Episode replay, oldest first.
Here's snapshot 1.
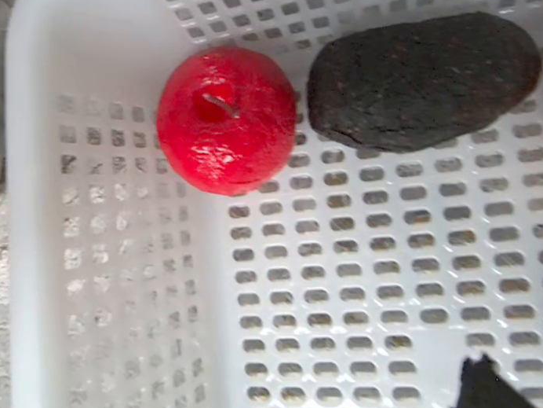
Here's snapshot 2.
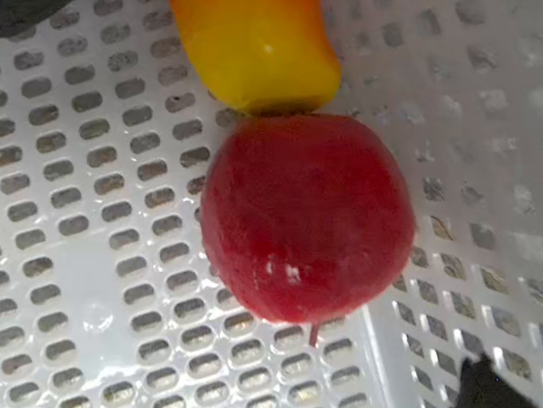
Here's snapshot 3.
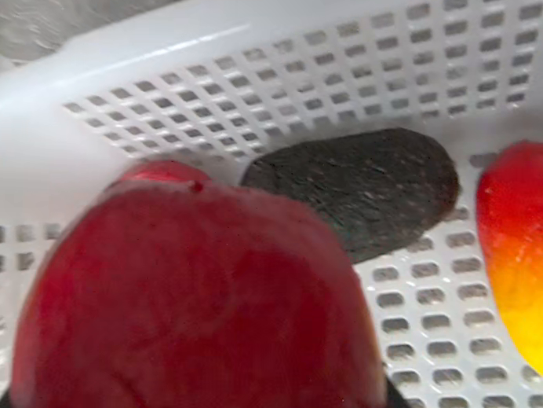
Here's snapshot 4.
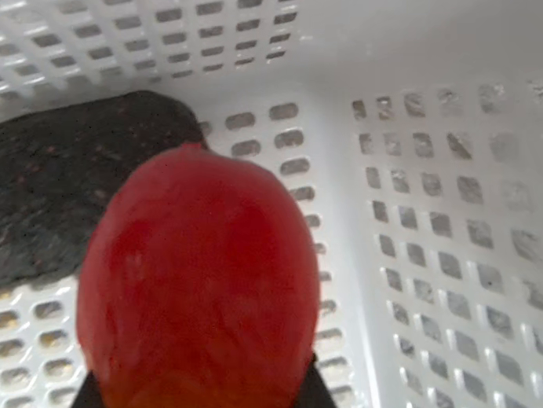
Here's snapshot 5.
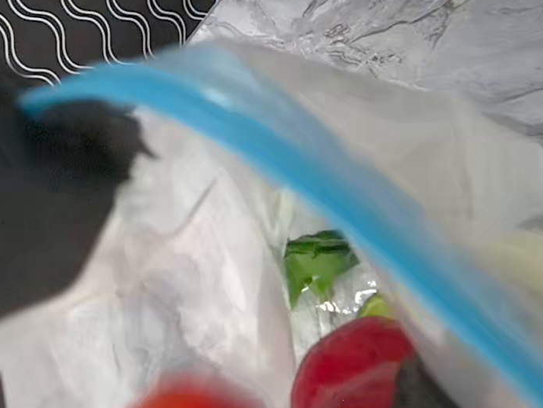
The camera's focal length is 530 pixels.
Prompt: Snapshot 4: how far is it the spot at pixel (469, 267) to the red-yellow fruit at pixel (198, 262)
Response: Straight line: 90 millimetres.

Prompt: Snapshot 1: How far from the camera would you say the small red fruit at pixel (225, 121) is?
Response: Depth: 207 millimetres.

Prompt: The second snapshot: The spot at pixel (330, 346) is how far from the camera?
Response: About 207 millimetres.

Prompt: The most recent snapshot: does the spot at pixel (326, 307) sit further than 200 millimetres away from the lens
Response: yep

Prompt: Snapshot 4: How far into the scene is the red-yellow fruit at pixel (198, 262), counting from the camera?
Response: Maybe 84 millimetres.

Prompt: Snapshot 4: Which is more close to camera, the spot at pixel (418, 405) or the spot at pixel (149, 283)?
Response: That's the spot at pixel (149, 283).

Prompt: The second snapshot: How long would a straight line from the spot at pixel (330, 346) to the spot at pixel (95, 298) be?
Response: About 86 millimetres.

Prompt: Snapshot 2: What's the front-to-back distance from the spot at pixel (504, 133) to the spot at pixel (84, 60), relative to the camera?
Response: by 47 millimetres

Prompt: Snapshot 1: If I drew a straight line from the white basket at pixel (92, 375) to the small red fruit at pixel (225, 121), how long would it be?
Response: I get 98 millimetres.

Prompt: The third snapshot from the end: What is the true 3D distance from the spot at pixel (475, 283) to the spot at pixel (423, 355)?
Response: 34 millimetres

